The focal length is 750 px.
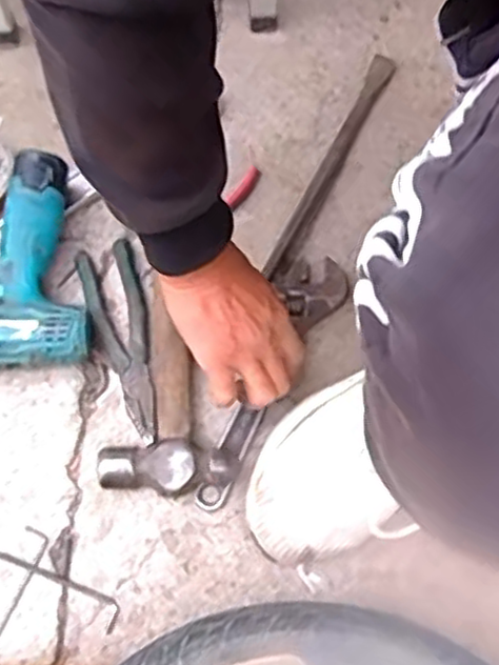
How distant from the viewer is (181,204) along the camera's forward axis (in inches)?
17.94

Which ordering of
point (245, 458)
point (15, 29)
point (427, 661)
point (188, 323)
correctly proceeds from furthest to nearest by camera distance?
1. point (15, 29)
2. point (245, 458)
3. point (188, 323)
4. point (427, 661)

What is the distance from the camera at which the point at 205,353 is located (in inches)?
21.73

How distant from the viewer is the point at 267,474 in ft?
1.928

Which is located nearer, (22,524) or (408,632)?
(408,632)

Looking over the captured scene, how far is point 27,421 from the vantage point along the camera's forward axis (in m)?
0.631

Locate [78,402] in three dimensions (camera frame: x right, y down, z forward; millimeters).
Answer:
(-149, 61, 640)

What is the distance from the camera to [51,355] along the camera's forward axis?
617mm

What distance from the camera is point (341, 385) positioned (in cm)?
60.0

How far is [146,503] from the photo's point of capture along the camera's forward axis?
60.5cm

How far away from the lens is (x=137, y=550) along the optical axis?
23.34 inches

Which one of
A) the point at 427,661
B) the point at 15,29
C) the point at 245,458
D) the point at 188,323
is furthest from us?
the point at 15,29

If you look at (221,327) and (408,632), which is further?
(221,327)

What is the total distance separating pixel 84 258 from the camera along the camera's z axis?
67.9cm

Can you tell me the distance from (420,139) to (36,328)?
41.5cm

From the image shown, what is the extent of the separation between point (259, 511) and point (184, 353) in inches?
5.71

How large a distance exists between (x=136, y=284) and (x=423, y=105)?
0.340 meters

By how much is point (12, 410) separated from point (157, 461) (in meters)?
0.146

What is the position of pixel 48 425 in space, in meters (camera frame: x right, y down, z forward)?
(-0.172, 0.080, 0.629)

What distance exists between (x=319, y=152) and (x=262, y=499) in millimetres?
343

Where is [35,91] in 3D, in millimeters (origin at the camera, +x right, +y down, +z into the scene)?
(-218, -245, 764)

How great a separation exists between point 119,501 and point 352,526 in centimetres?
19.0

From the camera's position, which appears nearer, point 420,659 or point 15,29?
point 420,659
